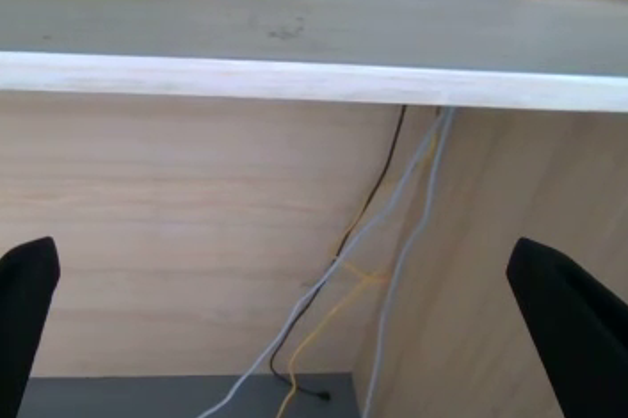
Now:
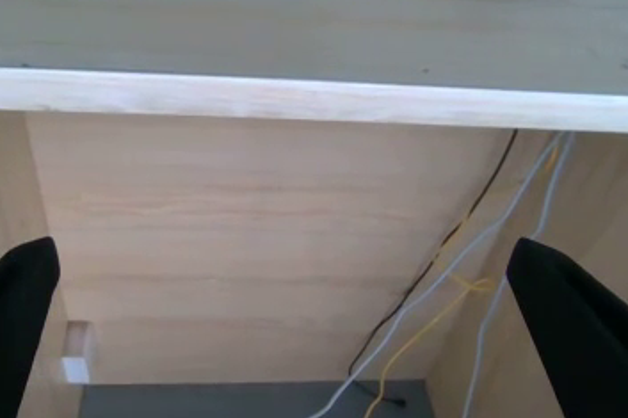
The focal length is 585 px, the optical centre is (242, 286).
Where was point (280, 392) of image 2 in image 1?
[203, 384]
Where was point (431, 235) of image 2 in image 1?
[334, 226]
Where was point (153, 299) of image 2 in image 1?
[64, 290]
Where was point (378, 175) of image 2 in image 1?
[268, 164]
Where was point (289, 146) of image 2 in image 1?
[173, 135]
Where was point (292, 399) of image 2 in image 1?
[215, 391]
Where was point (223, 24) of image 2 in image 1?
out of view
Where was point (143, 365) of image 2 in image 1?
[65, 356]
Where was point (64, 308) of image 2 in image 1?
out of view
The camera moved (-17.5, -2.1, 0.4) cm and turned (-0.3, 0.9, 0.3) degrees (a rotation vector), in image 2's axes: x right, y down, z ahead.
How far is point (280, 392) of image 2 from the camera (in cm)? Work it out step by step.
Match in image 1: (203, 384)
Lens distortion: small
Corrected for the turn = (203, 384) rotated by (0.3, -0.9, -0.3) degrees = (194, 381)
Parallax in x = 194 - 280 = -86 px
Pixels from centre = 194 - 242 = -48 px
Depth = (focal length · move right - pixels from centre · move ahead) / parallax = (585 · (-17.5) - (-48) · 0.4) / (-86) = (-10237.5 - (-19.2)) / (-86) = -10218.3 / (-86) = 118.8 cm
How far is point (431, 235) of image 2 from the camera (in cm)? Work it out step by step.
Match in image 1: (334, 226)
Lens distortion: small
Corrected for the turn = (334, 226) rotated by (0.3, -0.9, -0.3) degrees = (324, 223)
Parallax in x = 324 - 431 = -107 px
Pixels from centre = 324 - 242 = 82 px
Depth = (focal length · move right - pixels from centre · move ahead) / parallax = (585 · (-17.5) - 82 · 0.4) / (-107) = (-10237.5 - 32.8) / (-107) = -10270.3 / (-107) = 96.0 cm
